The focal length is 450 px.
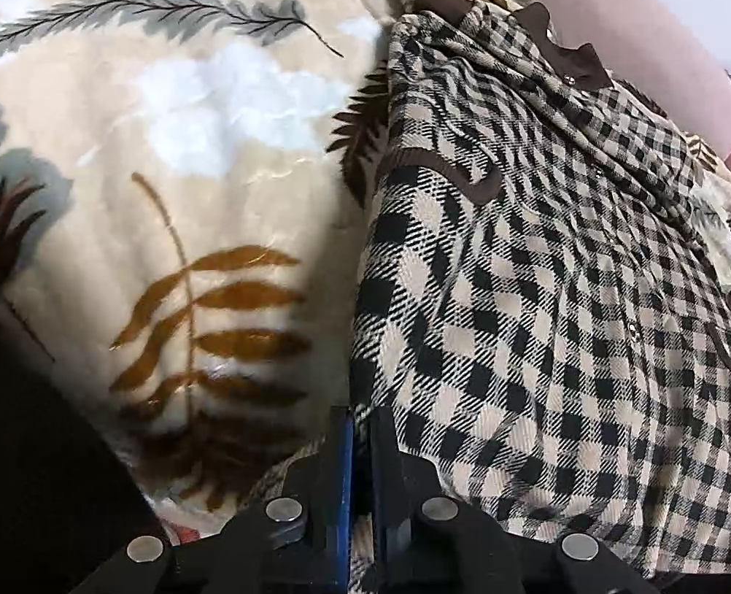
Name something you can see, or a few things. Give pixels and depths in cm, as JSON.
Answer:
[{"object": "checked shirt", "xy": [570, 326], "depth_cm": 21.1}, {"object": "leaf-print blanket", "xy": [89, 166], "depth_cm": 15.0}]

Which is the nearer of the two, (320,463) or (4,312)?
(320,463)

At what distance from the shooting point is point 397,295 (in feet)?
0.48

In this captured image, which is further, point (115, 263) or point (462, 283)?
point (462, 283)

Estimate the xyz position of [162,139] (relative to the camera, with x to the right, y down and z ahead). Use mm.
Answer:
(-86, -67, 169)

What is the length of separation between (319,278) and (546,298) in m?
0.11

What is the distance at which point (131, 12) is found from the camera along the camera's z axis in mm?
195

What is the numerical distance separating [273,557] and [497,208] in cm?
20.1

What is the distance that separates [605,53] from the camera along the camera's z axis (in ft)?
2.07

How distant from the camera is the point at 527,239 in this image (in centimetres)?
22.5

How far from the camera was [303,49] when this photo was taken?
23.9 cm

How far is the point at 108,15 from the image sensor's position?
18.7 cm

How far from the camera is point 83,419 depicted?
150 millimetres

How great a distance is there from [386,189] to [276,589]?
0.14 metres

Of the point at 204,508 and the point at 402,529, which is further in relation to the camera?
the point at 204,508

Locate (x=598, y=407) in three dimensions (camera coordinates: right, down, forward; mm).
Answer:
(110, 52, 187)

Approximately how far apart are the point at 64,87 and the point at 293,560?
0.21 meters

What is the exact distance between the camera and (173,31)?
202 mm
